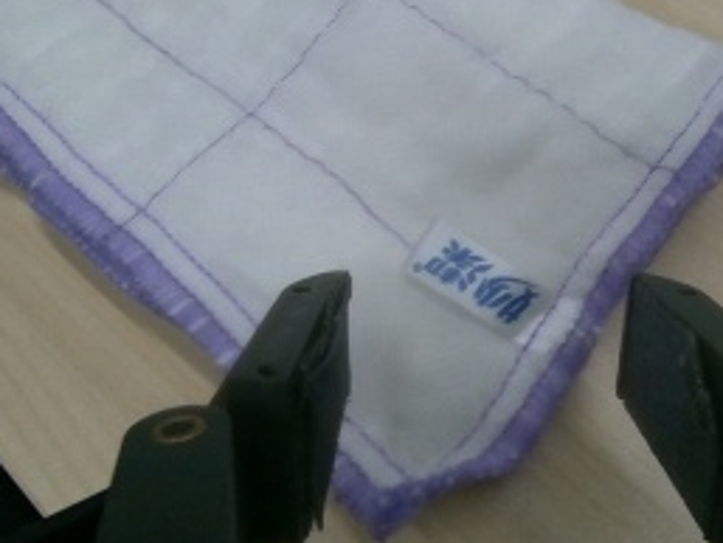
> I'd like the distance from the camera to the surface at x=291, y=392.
approx. 7.1 centimetres
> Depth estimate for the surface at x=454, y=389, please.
approx. 12.7 centimetres
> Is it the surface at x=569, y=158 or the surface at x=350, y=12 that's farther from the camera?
the surface at x=350, y=12
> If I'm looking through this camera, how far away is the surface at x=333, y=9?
approx. 17.2 centimetres
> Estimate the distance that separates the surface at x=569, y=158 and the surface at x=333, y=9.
approx. 7.9 centimetres
